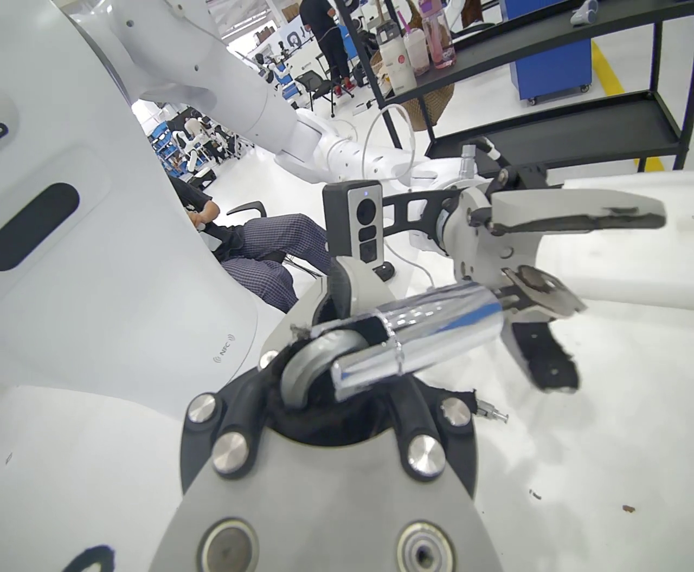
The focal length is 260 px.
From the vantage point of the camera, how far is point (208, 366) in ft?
1.07

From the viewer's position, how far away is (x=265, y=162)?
410.3 cm

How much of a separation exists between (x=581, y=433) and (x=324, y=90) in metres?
5.25

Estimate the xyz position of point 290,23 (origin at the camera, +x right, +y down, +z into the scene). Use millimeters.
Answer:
(-675, -4067, 3895)

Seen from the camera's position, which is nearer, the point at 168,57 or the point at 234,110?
the point at 168,57

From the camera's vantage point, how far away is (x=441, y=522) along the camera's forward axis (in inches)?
1.82

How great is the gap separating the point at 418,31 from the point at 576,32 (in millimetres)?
414

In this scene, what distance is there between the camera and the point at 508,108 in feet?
6.13

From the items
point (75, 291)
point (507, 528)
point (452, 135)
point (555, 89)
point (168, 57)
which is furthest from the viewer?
point (555, 89)

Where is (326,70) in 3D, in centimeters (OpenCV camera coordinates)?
(-11.6, -340.1, 411.6)

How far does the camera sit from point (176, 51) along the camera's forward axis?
0.27 m

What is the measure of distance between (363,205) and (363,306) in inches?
4.55

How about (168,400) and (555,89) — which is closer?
(168,400)

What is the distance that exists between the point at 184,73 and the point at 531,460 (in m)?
0.59

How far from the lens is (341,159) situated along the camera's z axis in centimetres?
38.0

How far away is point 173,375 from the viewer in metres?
0.30

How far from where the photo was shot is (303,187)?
274.8 cm
